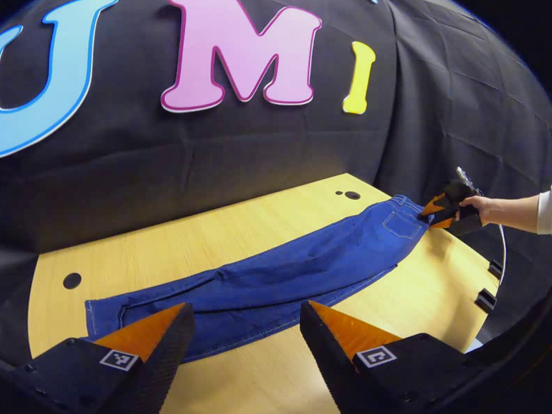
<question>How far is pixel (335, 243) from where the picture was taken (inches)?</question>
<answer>20.0 in, roughly.</answer>
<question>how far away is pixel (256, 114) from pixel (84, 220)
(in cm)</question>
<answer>~47.5 cm</answer>
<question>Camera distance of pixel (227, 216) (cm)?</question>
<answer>58.1 cm, roughly.</answer>
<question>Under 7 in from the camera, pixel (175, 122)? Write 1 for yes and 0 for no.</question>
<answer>0</answer>
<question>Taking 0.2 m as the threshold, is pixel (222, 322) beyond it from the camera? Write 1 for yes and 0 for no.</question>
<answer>1</answer>
